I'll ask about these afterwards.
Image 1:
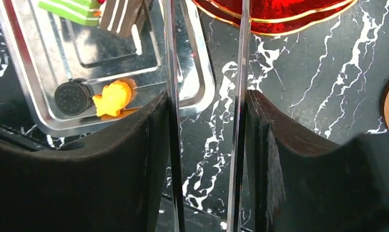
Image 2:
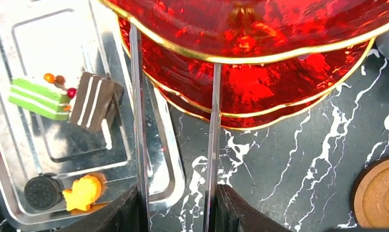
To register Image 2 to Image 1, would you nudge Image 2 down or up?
up
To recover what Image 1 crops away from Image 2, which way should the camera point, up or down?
up
